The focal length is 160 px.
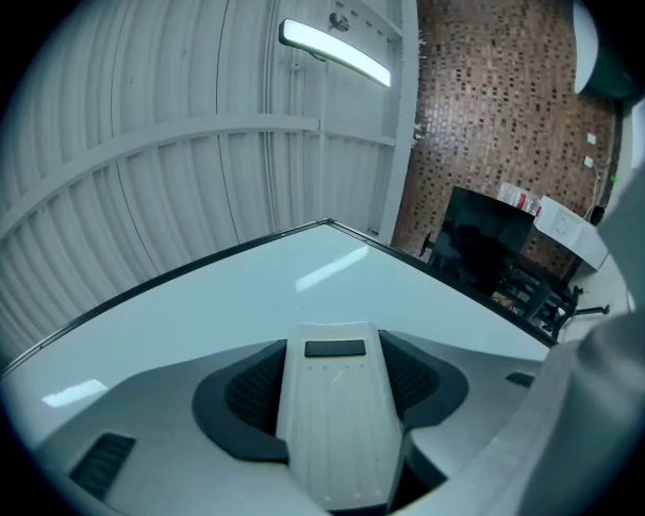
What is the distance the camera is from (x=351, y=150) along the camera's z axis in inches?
64.58

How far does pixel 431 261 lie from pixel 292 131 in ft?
5.628

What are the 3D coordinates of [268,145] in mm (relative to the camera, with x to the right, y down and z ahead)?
(-433, -893, 1098)

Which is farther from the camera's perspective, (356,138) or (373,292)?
(356,138)

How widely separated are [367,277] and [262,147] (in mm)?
1384

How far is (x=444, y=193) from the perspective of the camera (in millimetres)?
1571

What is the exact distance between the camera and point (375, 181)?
84.37 inches

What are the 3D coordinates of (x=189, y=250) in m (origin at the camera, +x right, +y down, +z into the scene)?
(-1.041, -0.060, 1.073)

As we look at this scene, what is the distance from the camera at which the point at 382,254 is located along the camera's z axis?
161mm

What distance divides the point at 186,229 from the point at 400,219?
2.454 meters

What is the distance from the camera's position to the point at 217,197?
3.448 feet

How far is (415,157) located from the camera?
1.666m

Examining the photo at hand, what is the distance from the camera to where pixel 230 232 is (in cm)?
123.9

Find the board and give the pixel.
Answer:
[267, 299]

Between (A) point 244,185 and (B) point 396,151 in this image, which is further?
(B) point 396,151

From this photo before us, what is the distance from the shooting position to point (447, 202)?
1.584 meters

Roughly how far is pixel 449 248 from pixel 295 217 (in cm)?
148.8

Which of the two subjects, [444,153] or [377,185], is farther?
[377,185]
